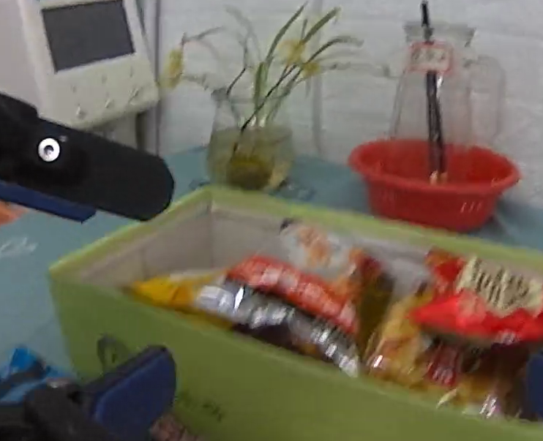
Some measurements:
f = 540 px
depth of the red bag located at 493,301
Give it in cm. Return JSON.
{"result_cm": 24.2}
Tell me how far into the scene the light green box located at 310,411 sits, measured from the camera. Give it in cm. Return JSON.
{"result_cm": 22.8}
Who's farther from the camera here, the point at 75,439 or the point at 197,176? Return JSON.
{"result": "point at 197,176"}
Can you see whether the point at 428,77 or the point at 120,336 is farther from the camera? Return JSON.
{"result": "point at 428,77"}
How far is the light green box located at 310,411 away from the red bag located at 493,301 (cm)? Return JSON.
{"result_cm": 10.0}
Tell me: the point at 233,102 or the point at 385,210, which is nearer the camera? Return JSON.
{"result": "point at 385,210"}
